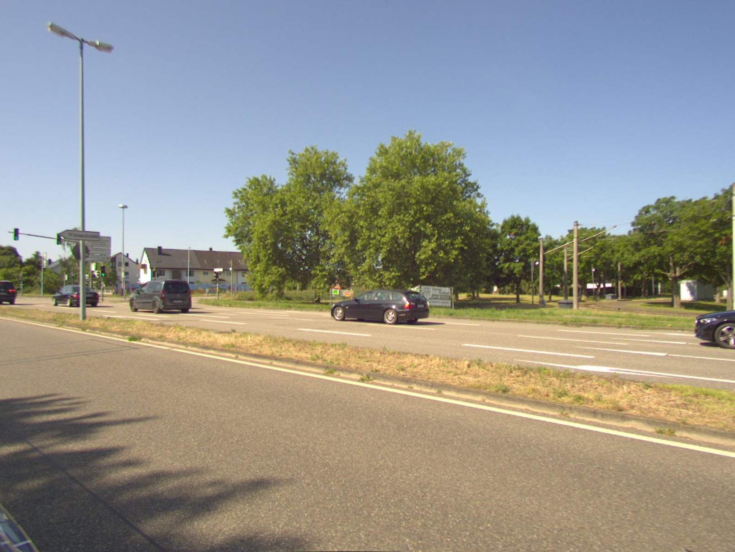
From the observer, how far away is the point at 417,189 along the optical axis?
34396 millimetres

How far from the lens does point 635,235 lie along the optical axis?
45.1 meters

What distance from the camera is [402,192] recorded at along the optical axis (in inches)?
1601

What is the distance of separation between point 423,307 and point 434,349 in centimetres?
767

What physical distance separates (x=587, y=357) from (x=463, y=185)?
30.4 m

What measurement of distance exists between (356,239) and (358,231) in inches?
96.9

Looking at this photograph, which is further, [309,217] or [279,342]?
[309,217]

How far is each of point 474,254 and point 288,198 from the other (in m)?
19.5

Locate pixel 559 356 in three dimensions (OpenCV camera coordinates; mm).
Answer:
(3936, 1605, 9607)

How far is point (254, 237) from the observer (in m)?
44.7

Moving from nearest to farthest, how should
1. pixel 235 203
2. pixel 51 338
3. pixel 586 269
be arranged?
pixel 51 338 → pixel 235 203 → pixel 586 269

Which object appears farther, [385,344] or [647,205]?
[647,205]

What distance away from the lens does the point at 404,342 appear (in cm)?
1159

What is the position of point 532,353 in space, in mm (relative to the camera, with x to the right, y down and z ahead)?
(3444, 1586, 9780)

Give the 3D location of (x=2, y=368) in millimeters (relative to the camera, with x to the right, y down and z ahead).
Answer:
(-6469, 1596, 7866)

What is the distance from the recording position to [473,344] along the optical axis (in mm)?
11696

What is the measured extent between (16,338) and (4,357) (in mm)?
3794

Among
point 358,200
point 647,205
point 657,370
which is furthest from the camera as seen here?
point 647,205

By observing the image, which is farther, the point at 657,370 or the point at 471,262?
the point at 471,262

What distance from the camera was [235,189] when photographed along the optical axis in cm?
4958

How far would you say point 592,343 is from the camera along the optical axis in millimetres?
12439

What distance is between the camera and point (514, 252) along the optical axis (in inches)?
2134

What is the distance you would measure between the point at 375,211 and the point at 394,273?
5.75 metres
